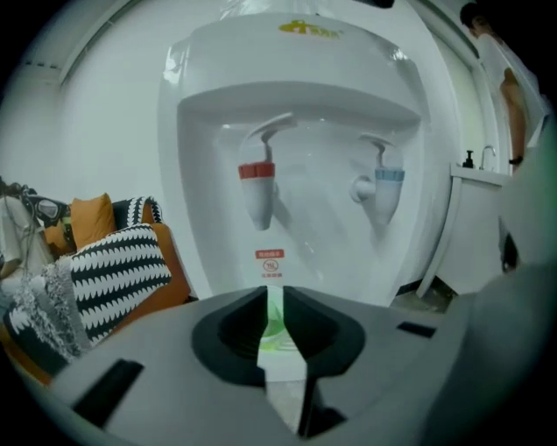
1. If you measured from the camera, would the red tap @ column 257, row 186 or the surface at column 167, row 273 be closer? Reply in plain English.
The red tap @ column 257, row 186, it seems.
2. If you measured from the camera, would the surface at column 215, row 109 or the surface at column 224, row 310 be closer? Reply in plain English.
The surface at column 224, row 310, it seems.
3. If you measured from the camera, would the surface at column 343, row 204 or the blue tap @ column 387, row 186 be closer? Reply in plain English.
The blue tap @ column 387, row 186, it seems.
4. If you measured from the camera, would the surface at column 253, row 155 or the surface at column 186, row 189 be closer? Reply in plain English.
The surface at column 253, row 155, it seems.
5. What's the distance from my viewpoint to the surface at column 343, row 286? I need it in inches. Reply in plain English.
Its depth is about 7.0 inches.
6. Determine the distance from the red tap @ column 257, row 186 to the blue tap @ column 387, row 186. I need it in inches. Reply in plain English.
Approximately 4.1 inches.
